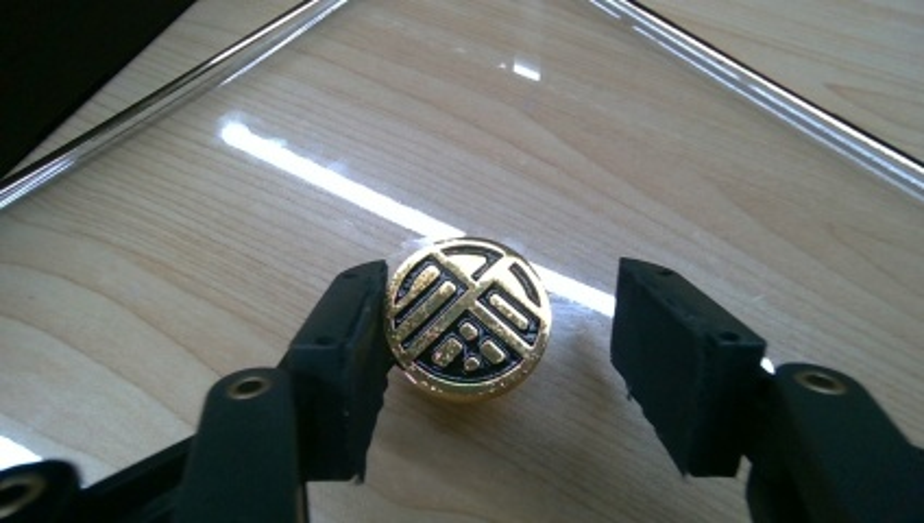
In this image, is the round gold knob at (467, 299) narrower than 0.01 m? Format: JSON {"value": false}
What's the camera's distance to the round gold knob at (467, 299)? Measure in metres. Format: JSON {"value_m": 0.083}
